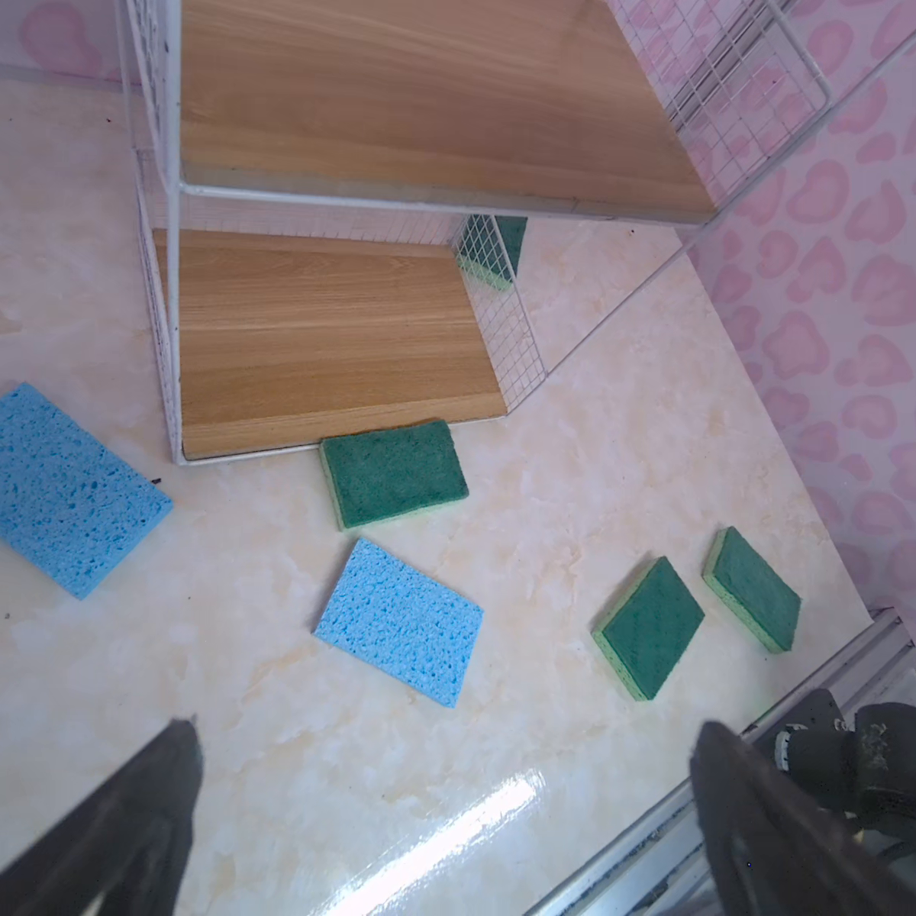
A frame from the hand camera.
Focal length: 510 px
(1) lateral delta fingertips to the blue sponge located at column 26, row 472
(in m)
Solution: Left 0.262 metres.
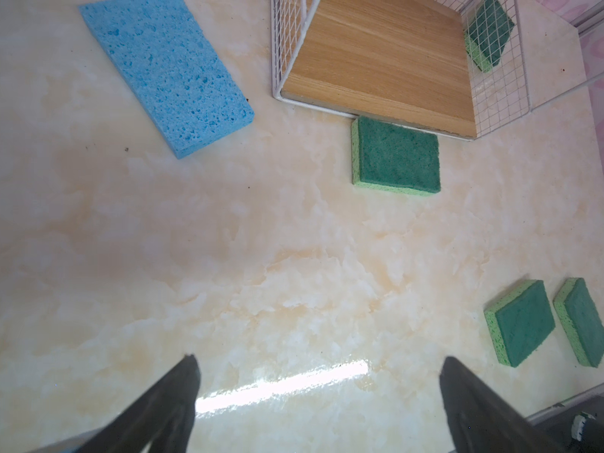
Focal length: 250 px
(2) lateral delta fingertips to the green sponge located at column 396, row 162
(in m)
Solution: Right 0.087 metres.
